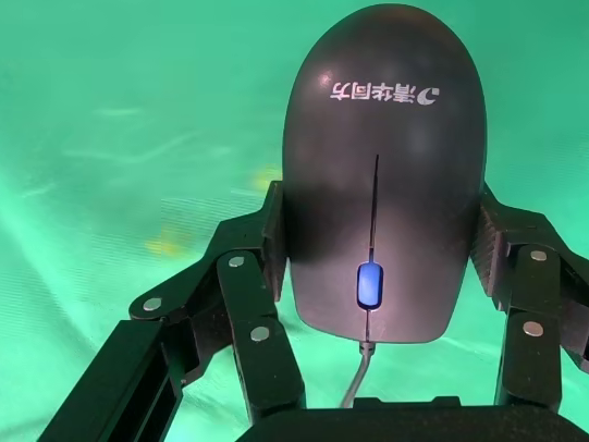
I need the length of the black oval mouse at (383, 132). Measure in cm. Round it.
Answer:
It's 10 cm long.
For my lab report, what is the width of the black oval mouse at (383, 132)? Measure in cm. Round it.
Answer:
Somewhere near 6 cm.
Depth of the black oval mouse at (383, 132) from the viewer? Measure in cm. Round it.
Answer:
I'd say 13 cm.
